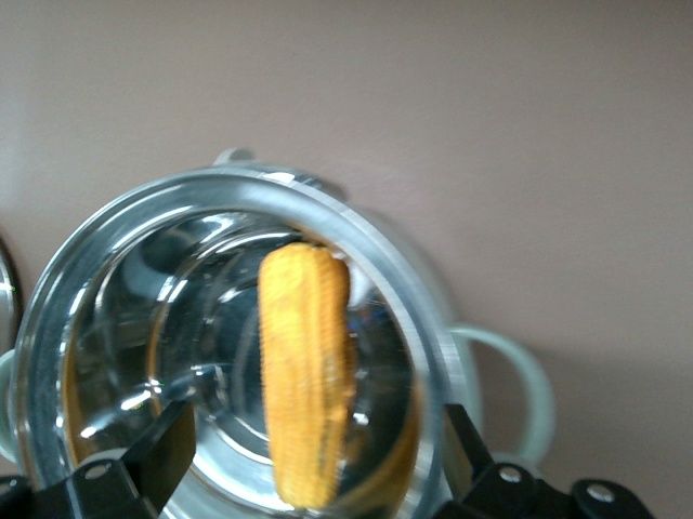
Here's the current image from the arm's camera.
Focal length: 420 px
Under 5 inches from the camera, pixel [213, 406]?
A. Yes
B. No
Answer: B. No
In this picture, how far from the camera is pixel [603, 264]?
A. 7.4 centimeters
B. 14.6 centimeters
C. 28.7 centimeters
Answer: C. 28.7 centimeters
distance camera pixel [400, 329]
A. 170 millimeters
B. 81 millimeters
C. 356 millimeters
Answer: A. 170 millimeters
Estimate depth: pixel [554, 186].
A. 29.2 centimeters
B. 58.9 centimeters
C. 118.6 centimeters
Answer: A. 29.2 centimeters
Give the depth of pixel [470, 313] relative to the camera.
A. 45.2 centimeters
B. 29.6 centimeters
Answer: B. 29.6 centimeters
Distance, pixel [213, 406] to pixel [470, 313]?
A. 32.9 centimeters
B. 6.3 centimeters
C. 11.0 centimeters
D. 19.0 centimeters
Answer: D. 19.0 centimeters
